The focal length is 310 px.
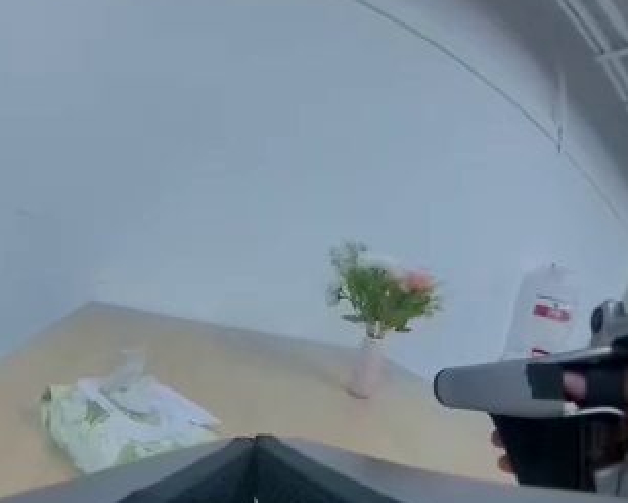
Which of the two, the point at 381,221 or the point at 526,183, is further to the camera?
the point at 526,183

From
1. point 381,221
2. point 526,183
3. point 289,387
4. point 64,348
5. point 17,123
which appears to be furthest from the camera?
point 526,183

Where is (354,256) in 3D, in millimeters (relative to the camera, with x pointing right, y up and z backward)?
(79, -9, -601)

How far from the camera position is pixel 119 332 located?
0.554 meters

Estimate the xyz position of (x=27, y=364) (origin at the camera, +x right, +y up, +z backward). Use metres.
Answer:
(-0.386, -0.147, -0.290)

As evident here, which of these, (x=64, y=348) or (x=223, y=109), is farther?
(x=223, y=109)

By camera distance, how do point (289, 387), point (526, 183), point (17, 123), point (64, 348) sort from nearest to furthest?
1. point (64, 348)
2. point (289, 387)
3. point (17, 123)
4. point (526, 183)

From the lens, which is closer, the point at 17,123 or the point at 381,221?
the point at 17,123

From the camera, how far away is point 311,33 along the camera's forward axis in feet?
3.405

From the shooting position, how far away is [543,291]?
1439 mm

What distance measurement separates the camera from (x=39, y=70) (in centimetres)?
66.2

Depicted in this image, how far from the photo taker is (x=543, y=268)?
148.2 cm

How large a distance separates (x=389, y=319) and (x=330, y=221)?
20.34 inches

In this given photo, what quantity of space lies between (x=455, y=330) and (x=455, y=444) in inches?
37.99

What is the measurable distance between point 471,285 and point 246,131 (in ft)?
3.755

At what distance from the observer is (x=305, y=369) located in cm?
68.2

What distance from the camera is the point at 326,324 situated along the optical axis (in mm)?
1054

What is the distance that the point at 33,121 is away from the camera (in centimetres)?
66.3

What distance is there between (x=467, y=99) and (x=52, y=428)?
1.756m

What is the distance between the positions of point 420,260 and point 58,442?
1.237 meters

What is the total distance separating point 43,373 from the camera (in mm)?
291

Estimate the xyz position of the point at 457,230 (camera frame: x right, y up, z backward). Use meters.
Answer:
(0.616, 0.100, -1.316)

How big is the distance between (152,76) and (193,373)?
874 mm
